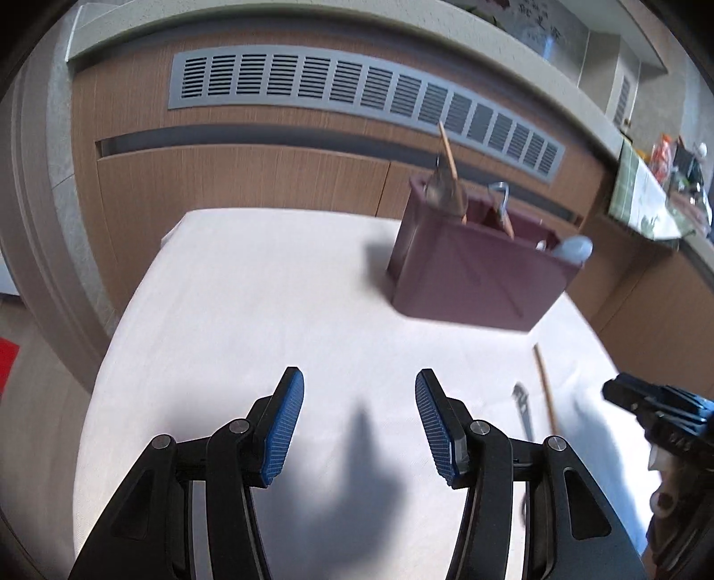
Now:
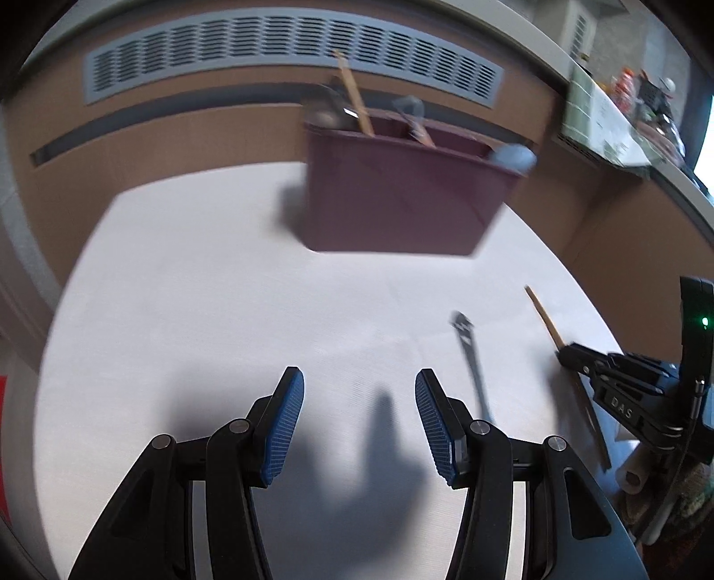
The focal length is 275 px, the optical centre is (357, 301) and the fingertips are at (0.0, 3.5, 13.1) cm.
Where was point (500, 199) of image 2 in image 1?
[562, 289]
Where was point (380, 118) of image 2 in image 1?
[474, 201]
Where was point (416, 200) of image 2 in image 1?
[498, 284]
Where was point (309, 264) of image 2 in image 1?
[399, 329]
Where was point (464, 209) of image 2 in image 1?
[532, 294]
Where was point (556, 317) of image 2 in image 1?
[591, 389]
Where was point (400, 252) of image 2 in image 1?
[474, 326]
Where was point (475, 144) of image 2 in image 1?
[544, 231]
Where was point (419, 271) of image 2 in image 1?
[490, 345]
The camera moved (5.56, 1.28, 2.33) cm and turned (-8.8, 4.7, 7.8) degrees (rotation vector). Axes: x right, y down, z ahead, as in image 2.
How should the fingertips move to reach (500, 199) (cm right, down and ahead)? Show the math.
In image 1: (562, 289)
Lens distortion: too large to triangulate
Depth by eye: about 20.4 cm
Right of the camera: about 12.4 cm
Down from the camera: about -8.9 cm
From the fingertips = (right, down, depth) - fingertips = (12.4, -8.9, 20.4) - (0.0, 3.5, 13.1) = (12.4, -12.4, 7.3) cm
Between the fingers? no
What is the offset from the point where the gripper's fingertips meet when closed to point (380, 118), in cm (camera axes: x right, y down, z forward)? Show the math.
In image 1: (474, 201)
Lens distortion: too large to triangulate
Depth by eye: about 20.3 cm
Right of the camera: about 2.0 cm
Down from the camera: about -16.1 cm
From the fingertips = (right, down, depth) - fingertips = (2.0, -16.1, 20.3) - (0.0, 3.5, 13.1) = (2.0, -19.6, 7.2) cm
Between the fingers? no
